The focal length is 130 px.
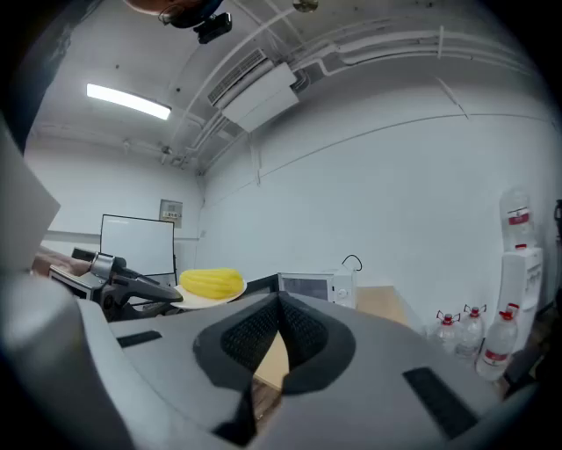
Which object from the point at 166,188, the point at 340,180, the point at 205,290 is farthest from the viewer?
the point at 166,188

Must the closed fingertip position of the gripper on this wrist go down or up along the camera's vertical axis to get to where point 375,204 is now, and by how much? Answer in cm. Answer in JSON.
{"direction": "up", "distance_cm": 21.9}

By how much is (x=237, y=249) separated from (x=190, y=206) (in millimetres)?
1525

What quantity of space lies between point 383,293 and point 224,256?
196.7 cm

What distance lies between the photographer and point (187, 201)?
2.303 m

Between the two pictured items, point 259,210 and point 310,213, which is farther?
point 259,210

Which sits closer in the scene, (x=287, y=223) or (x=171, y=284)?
(x=287, y=223)

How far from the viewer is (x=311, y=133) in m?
1.289

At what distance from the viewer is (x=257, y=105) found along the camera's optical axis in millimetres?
1221

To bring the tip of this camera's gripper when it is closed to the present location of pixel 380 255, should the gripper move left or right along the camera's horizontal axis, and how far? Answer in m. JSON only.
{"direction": "right", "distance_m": 0.759}

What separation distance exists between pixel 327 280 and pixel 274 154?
1.551 metres

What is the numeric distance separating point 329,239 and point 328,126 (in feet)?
3.892

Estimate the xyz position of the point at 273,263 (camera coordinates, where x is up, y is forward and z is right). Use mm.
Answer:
(-406, 1393, -80)

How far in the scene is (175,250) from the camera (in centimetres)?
200.0

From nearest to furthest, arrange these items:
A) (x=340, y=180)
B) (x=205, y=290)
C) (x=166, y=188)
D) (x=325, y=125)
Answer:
1. (x=205, y=290)
2. (x=340, y=180)
3. (x=325, y=125)
4. (x=166, y=188)

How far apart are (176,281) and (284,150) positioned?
98.42 inches

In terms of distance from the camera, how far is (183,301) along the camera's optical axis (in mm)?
165

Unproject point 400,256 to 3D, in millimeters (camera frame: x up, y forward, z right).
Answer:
(-225, 761, 875)

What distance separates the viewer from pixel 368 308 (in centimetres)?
56.5

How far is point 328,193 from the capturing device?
113.5cm

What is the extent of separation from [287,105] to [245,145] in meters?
0.945

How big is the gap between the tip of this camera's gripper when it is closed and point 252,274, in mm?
1580

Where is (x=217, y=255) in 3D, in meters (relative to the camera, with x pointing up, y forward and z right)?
(-0.490, 2.026, -1.042)

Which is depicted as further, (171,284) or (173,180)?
(173,180)

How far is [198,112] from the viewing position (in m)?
1.422

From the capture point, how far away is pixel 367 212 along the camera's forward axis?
0.938 metres

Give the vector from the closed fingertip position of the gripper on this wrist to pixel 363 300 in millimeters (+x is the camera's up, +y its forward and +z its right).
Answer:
(-405, 568, 510)
